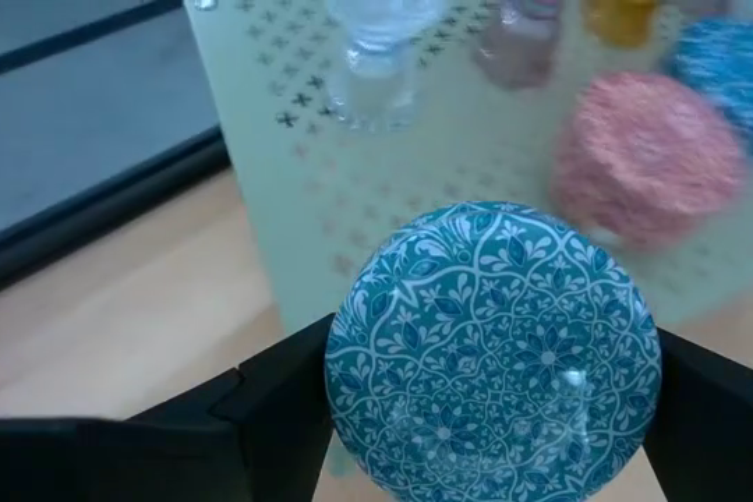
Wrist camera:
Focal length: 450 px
Estimate how far from the lens the blue cup @ (x=492, y=353) is.
a) 80 millimetres b) 132 millimetres
-> a
